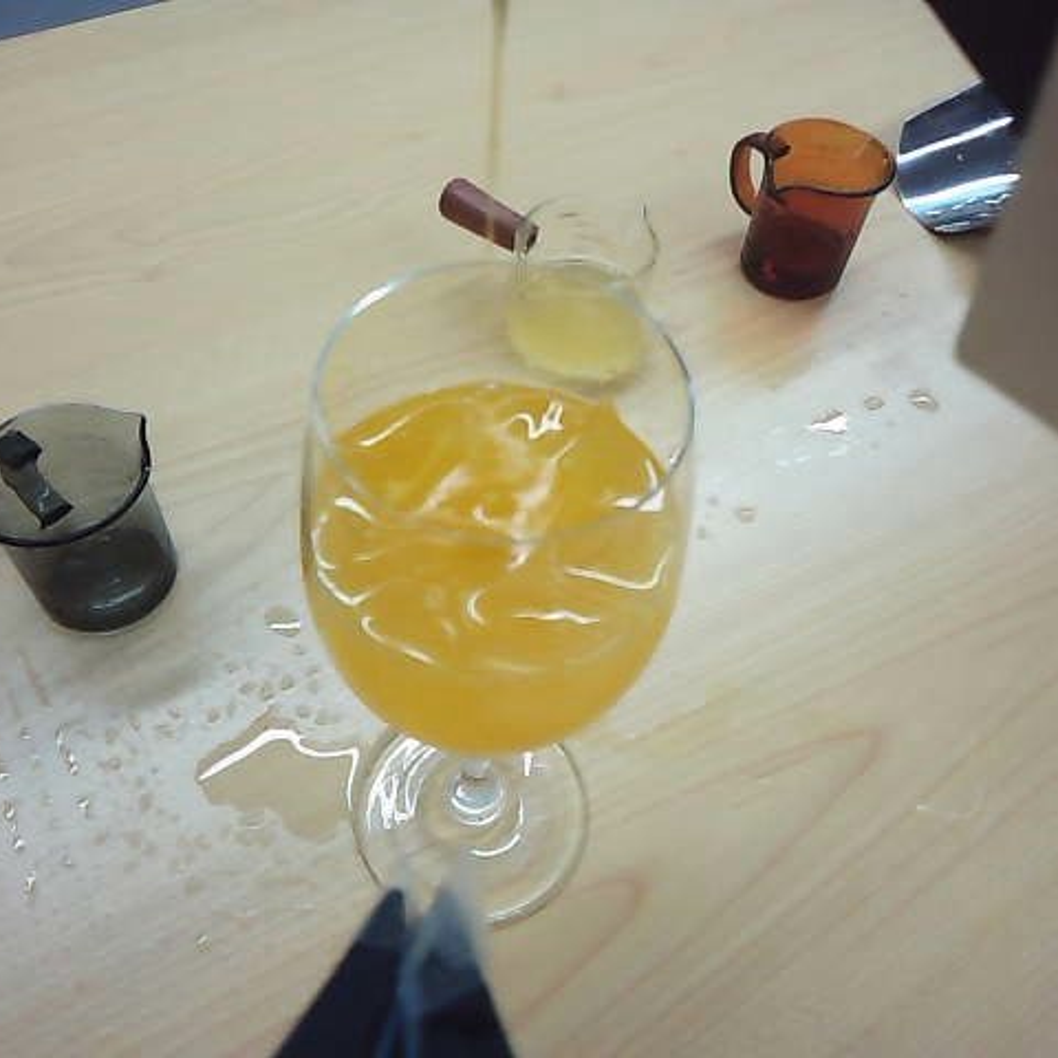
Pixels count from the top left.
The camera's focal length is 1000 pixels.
Input: Which side of the orange juice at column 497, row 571 is the cup on in the image, left or right?
Output: right
Input: would the orange juice travel farther from the camera or closer to it on its way to the cup?
Output: farther
Input: Is the width of the cup larger than 20 centimeters? Reply YES or NO.
Output: NO
Input: Image-space vertical direction of the orange juice relative to the cup: up or down?
Output: down
